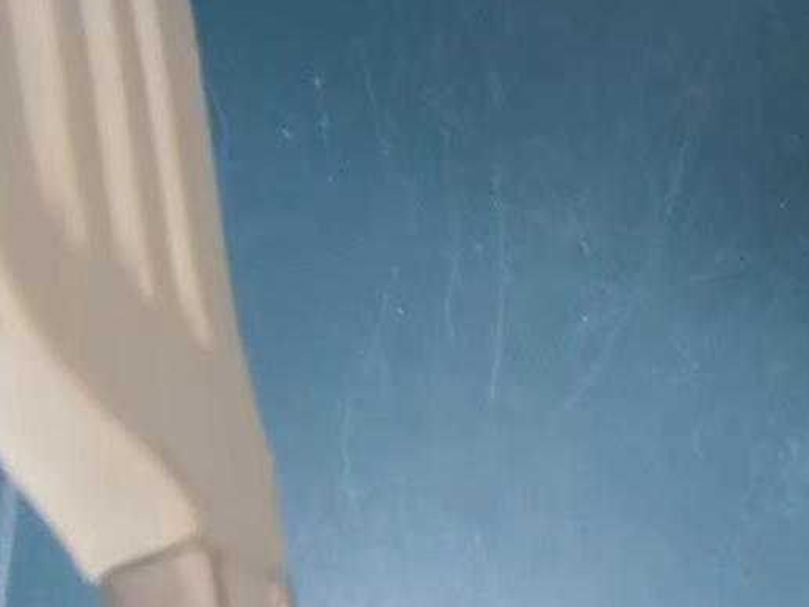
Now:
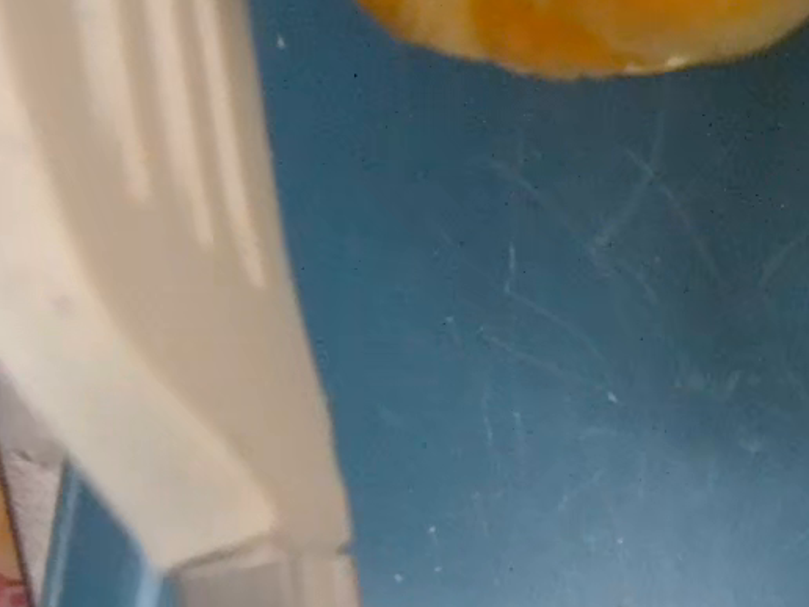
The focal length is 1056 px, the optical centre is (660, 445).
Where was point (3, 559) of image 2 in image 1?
out of view
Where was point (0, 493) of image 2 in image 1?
out of view
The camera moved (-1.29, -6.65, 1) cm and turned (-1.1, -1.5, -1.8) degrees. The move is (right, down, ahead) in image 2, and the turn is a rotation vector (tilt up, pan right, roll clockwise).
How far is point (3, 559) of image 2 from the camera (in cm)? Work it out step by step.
Match in image 1: out of view, so can't triangulate
Depth ≈ 16.0 cm
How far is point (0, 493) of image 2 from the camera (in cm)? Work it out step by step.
Match in image 1: out of view, so can't triangulate
Depth ≈ 15.9 cm
